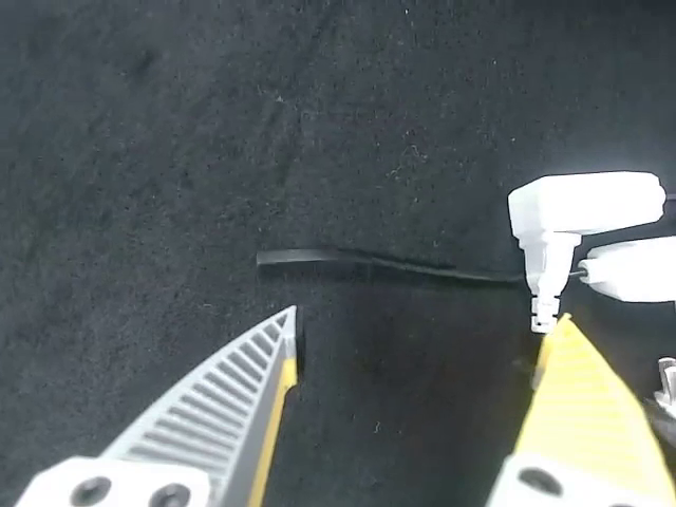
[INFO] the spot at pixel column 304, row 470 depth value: 0.17 meters
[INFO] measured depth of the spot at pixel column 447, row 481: 0.18 meters
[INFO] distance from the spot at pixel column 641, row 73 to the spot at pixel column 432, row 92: 0.10 meters
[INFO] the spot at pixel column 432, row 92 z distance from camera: 0.20 meters
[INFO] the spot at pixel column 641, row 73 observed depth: 0.21 meters
